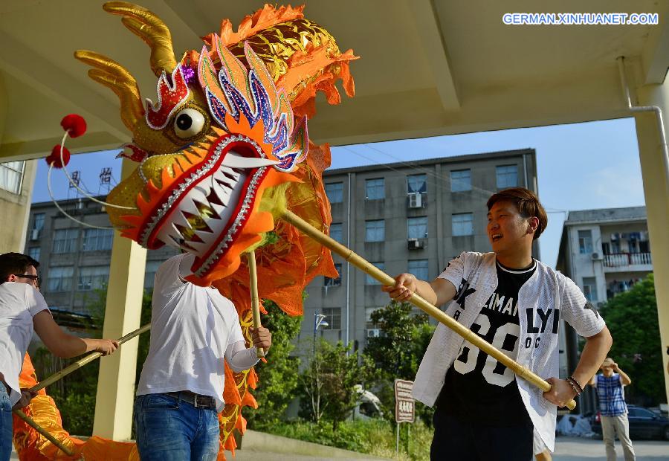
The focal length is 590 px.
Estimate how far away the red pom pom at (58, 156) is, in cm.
190.4
